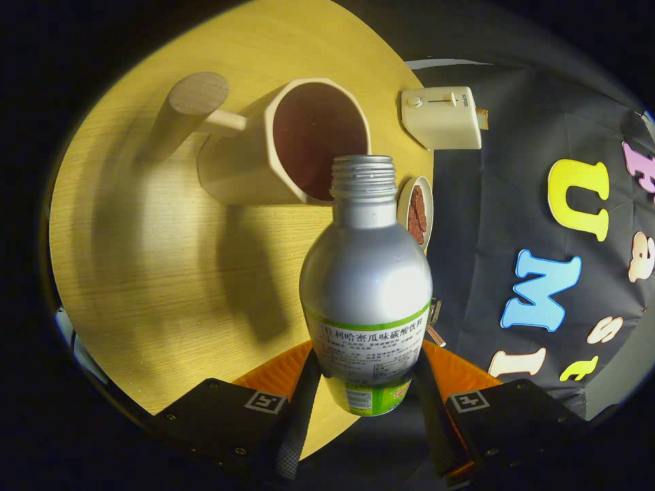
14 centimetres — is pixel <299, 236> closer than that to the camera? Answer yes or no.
No
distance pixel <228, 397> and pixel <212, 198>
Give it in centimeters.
18.8 centimetres
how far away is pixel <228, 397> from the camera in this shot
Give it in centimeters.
6.7 centimetres
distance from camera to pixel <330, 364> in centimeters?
10.1 centimetres
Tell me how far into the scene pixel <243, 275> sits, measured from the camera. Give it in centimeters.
22.5 centimetres
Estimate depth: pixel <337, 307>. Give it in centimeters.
8.2 centimetres
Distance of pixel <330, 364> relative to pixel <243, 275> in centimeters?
15.7 centimetres
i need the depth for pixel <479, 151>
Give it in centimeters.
56.0 centimetres
